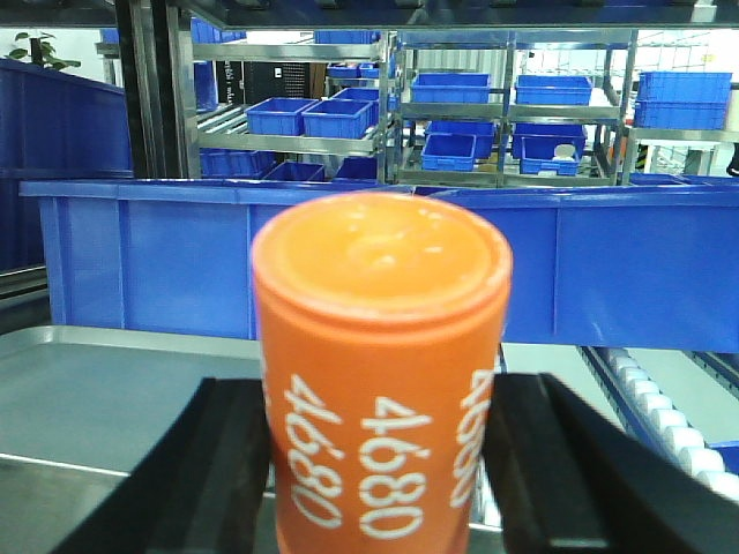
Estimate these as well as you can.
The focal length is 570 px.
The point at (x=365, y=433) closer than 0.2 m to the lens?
Yes.
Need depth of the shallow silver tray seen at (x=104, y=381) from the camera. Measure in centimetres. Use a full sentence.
From where the picture was taken, the shallow silver tray seen at (x=104, y=381) is about 48.7 cm away.
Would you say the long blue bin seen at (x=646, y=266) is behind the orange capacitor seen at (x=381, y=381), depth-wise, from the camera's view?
Yes.
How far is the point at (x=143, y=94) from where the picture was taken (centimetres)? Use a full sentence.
In camera coordinates, the point at (x=143, y=94) has a depth of 102.4 cm.
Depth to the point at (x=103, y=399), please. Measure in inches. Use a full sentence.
From where the picture was taken, the point at (x=103, y=399) is about 17.8 in away.
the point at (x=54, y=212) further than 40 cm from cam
Yes.
